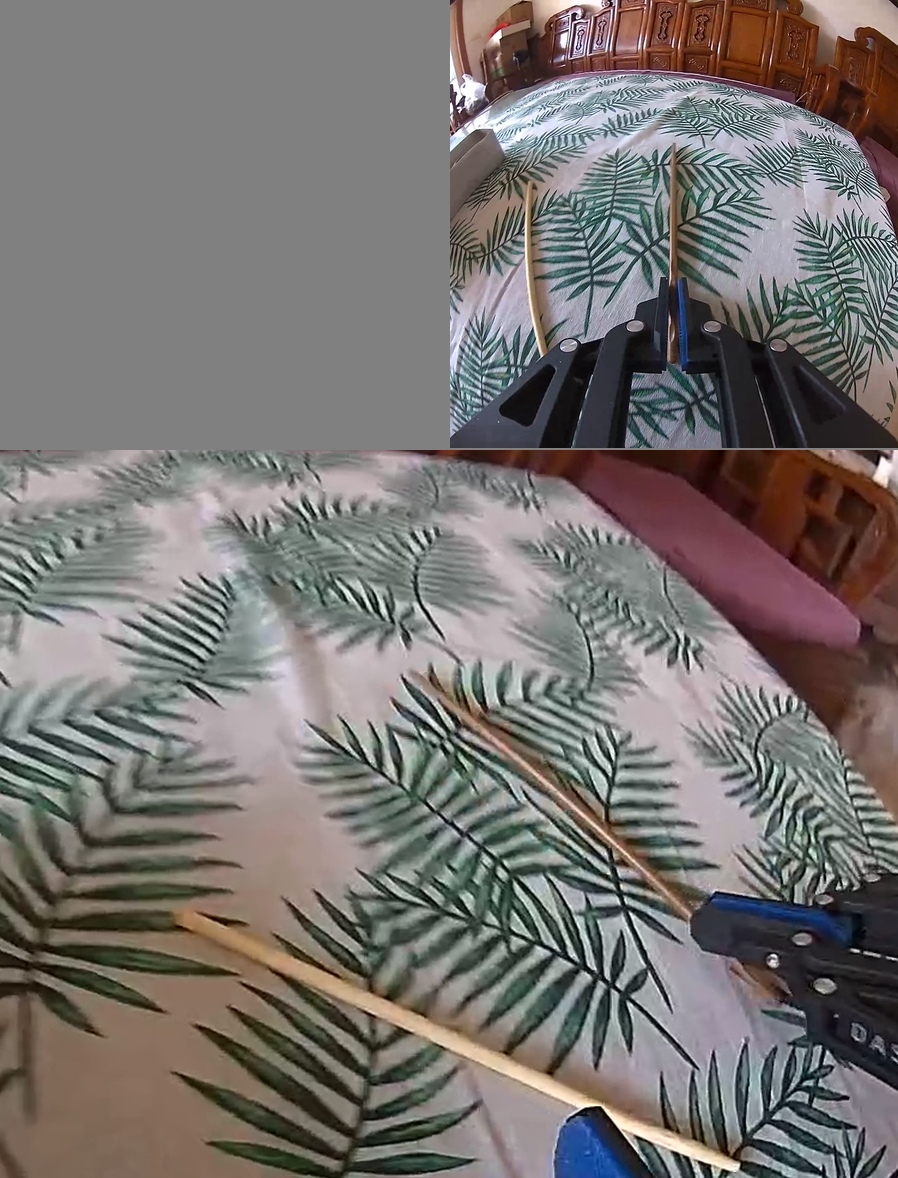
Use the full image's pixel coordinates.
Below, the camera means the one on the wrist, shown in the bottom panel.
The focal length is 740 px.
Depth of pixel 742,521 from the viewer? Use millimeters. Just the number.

1303

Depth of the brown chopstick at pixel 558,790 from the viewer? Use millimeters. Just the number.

308

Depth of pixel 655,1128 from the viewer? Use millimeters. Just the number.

207

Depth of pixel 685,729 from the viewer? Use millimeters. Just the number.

384

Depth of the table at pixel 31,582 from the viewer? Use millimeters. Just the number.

314

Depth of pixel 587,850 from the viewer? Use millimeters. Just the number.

288

